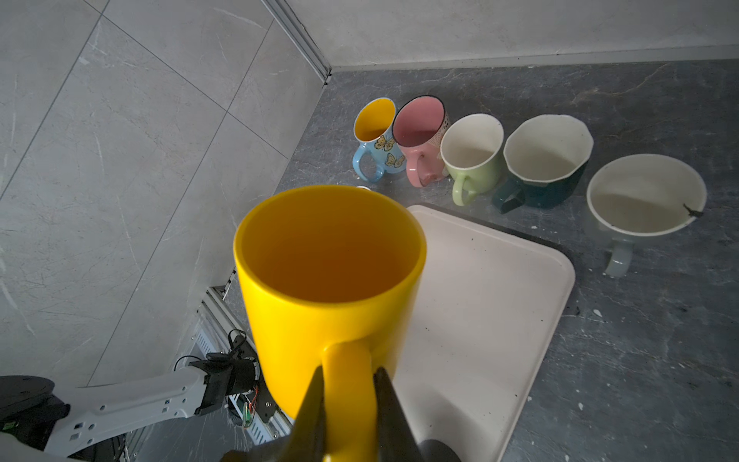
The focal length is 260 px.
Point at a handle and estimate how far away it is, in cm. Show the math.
Location: (622, 252)
Edges: (614, 276), (625, 242)
Apparent size = √((625 - 614)² + (276 - 242)²) = 36 px
Real size ≈ 3.5 cm
Distance = focal length · real size / apparent size = 260 · 3.5 / 36 = 25.3 cm
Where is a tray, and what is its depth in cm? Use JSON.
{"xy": [496, 281], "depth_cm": 38.8}
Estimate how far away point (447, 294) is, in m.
0.419
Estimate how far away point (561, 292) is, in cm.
34.4
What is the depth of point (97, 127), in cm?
51.2
